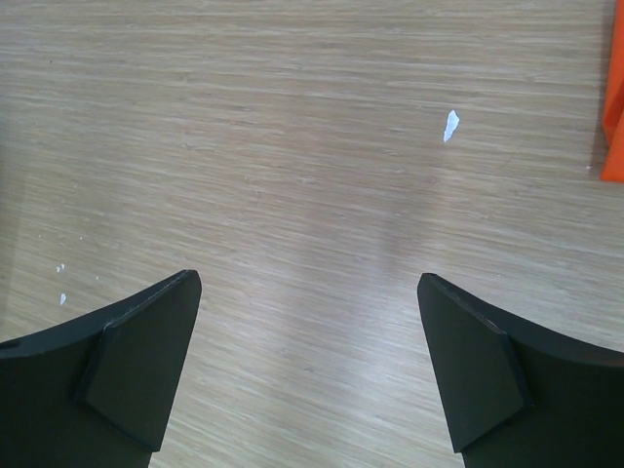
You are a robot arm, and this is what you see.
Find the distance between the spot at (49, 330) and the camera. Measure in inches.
3.3

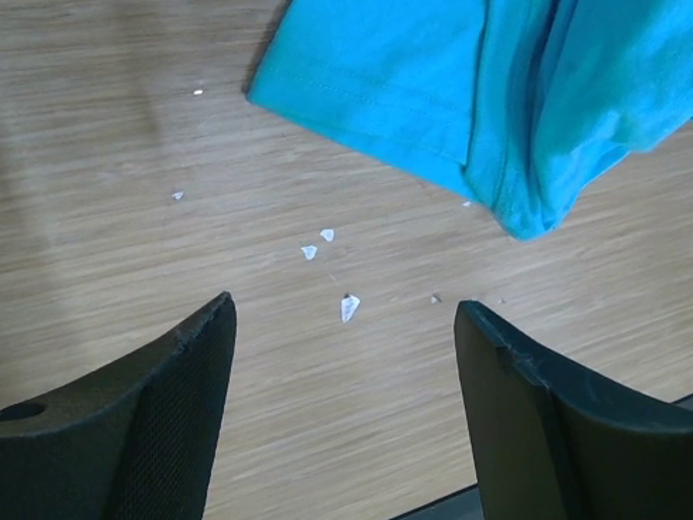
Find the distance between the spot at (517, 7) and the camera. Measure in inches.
7.4

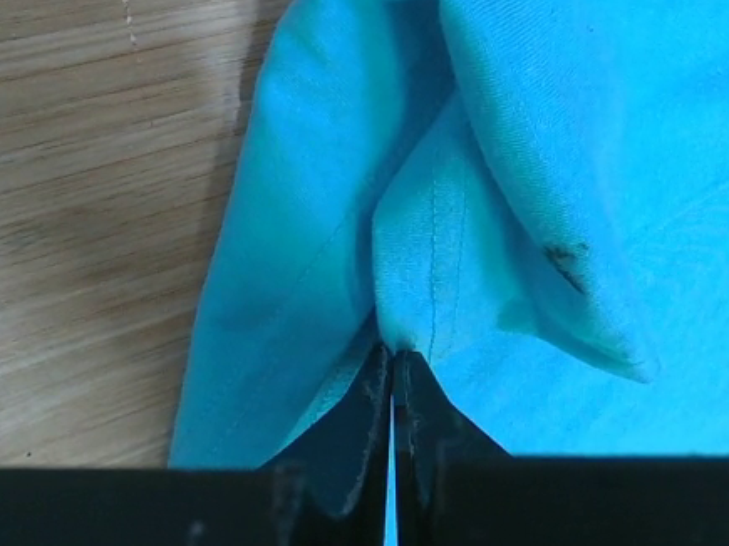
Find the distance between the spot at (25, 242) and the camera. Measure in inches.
4.6

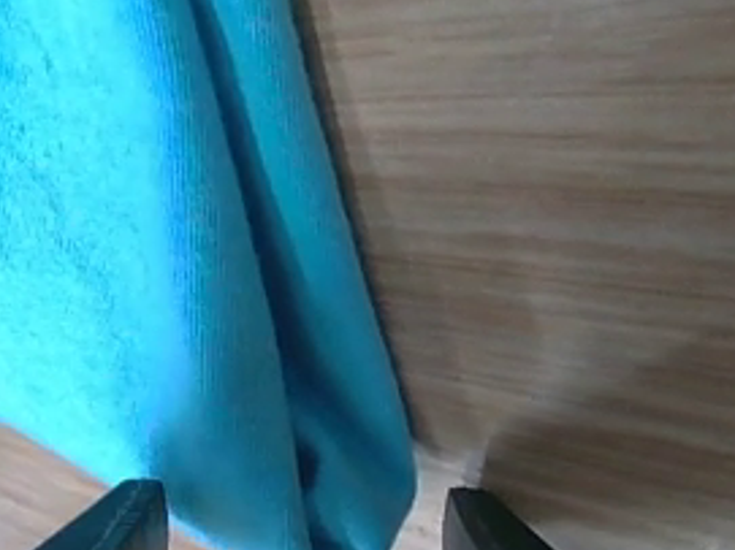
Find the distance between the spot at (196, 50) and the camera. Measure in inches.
4.7

